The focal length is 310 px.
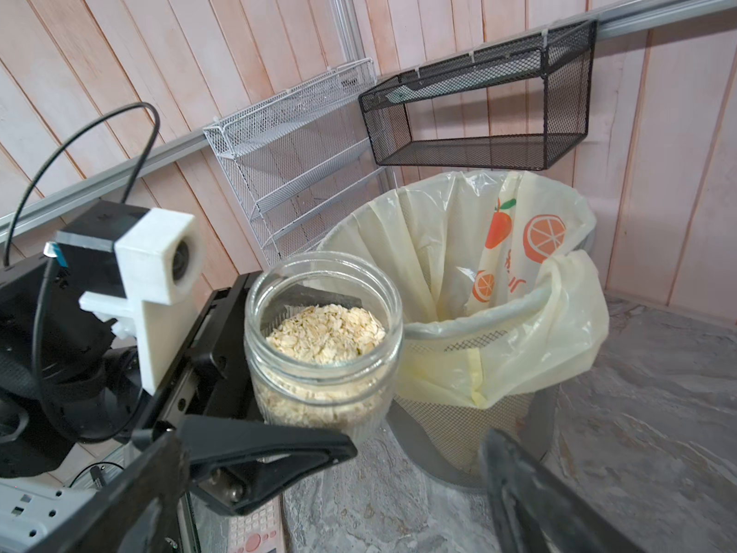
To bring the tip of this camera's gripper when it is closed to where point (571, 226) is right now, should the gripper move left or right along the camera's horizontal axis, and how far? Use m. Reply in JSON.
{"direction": "right", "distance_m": 0.183}

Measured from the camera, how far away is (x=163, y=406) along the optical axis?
0.145 m

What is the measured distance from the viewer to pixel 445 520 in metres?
0.378

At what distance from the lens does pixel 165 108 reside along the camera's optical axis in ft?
1.691

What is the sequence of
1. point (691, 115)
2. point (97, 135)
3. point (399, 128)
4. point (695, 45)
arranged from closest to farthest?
point (695, 45)
point (691, 115)
point (97, 135)
point (399, 128)

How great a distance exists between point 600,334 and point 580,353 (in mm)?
17

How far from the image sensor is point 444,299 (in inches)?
18.98

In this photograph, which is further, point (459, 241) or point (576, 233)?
point (459, 241)

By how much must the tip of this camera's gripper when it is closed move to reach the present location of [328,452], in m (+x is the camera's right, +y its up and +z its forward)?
(-0.010, -0.026, 0.047)

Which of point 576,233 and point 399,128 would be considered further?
point 399,128

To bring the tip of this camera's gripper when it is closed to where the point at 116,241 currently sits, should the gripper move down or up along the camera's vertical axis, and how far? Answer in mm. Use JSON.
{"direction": "up", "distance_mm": 62}

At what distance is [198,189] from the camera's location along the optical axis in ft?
1.900

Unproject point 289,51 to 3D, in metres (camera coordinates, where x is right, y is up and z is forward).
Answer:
(-0.169, 0.440, 0.628)

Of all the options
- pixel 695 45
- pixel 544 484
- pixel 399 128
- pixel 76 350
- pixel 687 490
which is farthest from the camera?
pixel 399 128

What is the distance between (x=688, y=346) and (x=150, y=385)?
0.622 m

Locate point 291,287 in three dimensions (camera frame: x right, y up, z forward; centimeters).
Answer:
(-4.7, -0.6, 17.9)

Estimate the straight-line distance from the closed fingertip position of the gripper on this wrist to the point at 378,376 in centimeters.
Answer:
5.0

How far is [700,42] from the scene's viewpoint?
0.395 metres

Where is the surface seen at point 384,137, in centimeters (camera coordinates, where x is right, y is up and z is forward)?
(2.9, 27.4, 65.5)

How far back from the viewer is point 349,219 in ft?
1.347

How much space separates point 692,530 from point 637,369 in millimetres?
174

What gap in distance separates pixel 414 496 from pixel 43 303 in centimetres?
42.6

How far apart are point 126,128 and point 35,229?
21.0 centimetres

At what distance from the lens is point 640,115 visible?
1.497 feet

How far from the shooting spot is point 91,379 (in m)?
0.171

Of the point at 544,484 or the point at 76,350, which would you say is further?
the point at 76,350

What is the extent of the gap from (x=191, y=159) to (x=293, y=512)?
58.4 centimetres
